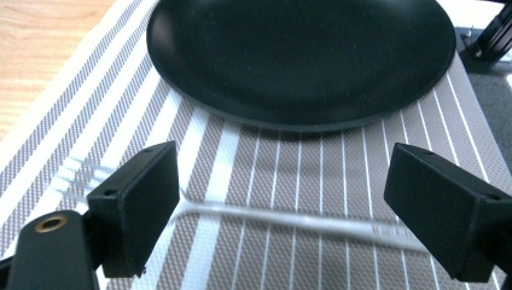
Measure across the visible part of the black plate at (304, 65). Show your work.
True size ≈ 17.9 cm
Edge pixels: (155, 65), (448, 65)
Size in the image = 448 − 155 = 293 px
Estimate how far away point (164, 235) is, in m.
0.131
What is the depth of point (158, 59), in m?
0.171
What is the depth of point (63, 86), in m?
0.194
